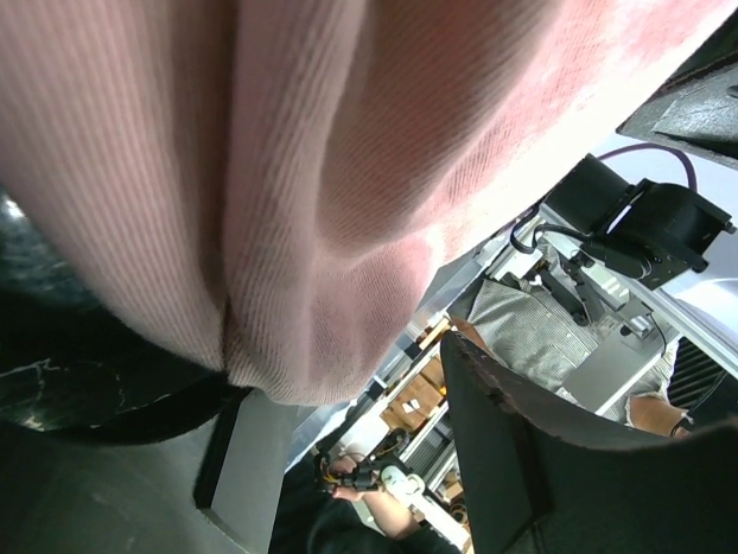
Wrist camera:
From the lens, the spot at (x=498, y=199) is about 11.2 centimeters away.
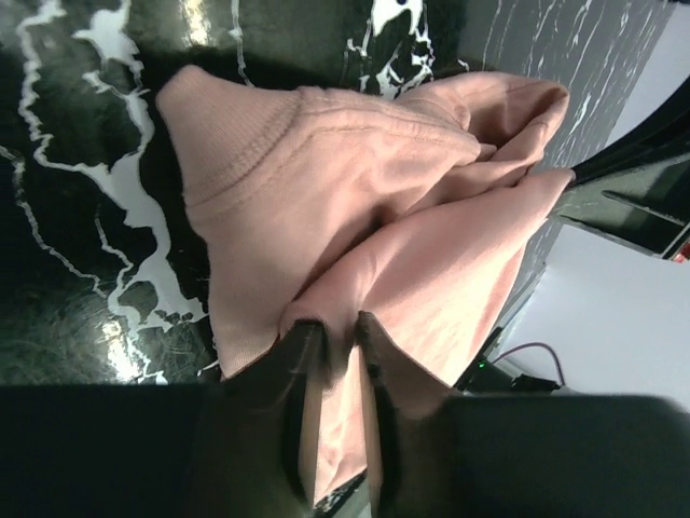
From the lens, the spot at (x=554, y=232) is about 70.2 centimeters away.
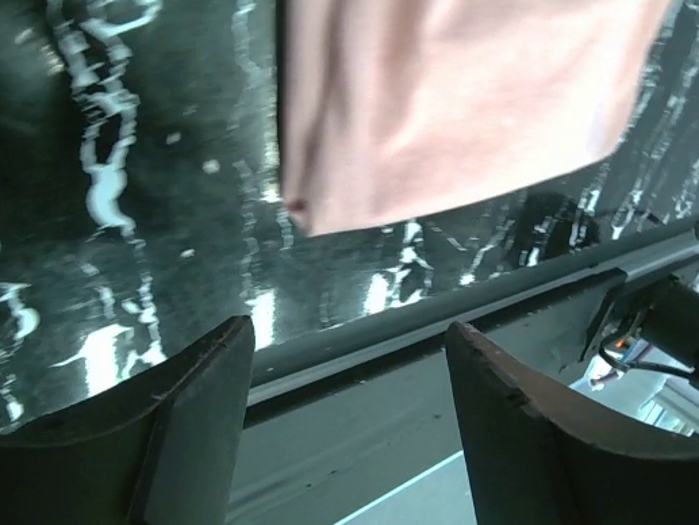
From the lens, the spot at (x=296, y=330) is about 22.3 centimeters away.
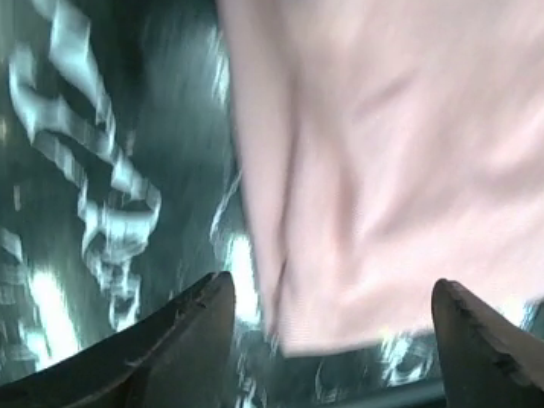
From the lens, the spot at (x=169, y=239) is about 22.4 centimeters away.
